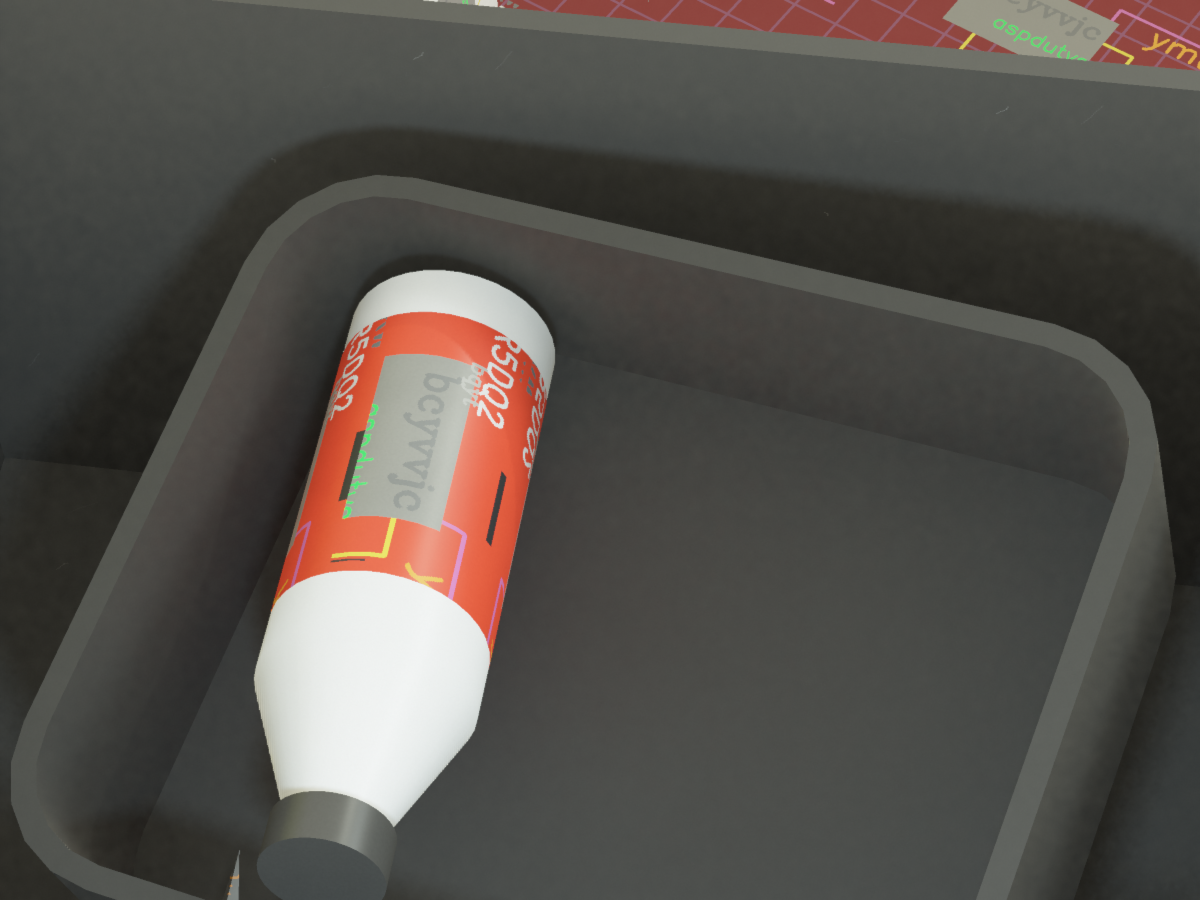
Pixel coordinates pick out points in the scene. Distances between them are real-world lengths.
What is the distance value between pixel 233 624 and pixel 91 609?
0.073m

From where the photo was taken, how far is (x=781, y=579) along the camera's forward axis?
0.834 m

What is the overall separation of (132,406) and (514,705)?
219 millimetres

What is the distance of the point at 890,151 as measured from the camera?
0.853 metres

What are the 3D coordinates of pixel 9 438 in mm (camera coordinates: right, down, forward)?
(-184, -4, 1022)

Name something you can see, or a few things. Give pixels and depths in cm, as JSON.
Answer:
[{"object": "bottle", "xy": [396, 572], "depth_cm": 77.0}]

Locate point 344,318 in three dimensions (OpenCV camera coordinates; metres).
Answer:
(-0.068, -0.035, 0.869)

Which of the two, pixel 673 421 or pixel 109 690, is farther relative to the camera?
pixel 673 421

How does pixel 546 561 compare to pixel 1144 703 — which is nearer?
pixel 546 561

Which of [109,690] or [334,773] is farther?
[109,690]

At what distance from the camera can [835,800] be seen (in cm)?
80.2

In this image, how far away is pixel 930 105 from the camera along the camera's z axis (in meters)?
0.836

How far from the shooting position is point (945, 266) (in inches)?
34.91

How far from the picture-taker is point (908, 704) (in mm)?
810

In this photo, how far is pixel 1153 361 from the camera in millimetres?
906

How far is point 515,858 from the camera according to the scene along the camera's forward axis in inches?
32.01

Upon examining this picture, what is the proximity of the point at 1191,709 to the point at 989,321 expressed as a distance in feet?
0.758

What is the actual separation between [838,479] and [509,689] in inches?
3.95
